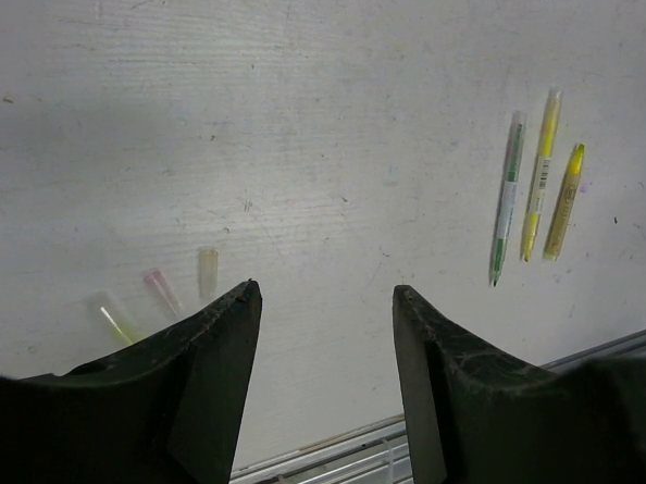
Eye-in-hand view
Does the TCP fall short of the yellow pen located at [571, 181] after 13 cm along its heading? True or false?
true
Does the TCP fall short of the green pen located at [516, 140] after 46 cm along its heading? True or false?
false
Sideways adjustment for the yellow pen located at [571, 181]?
right by 0.211 m
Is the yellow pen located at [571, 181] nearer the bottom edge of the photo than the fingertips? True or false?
false
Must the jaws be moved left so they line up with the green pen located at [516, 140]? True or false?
false
